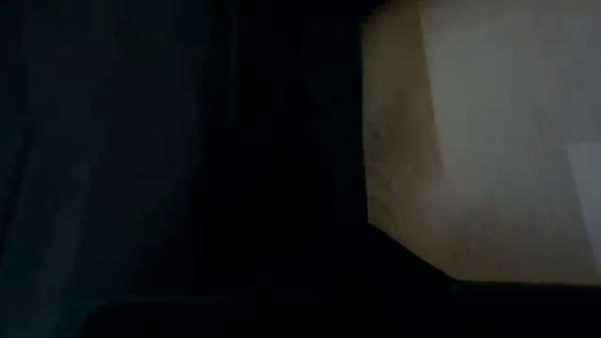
<question>how far is point x=473, y=190 from point x=560, y=106 in real life
A. 11.8 centimeters
B. 4.5 centimeters
C. 7.3 centimeters</question>
<answer>B. 4.5 centimeters</answer>
<question>I'm wondering how far point x=378, y=106 is from point x=417, y=84.</question>
<answer>2.1 centimeters</answer>
<question>Compute the depth of point x=417, y=84 in camera coordinates.
A. 7.1 centimeters
B. 29.1 centimeters
C. 14.4 centimeters</question>
<answer>C. 14.4 centimeters</answer>
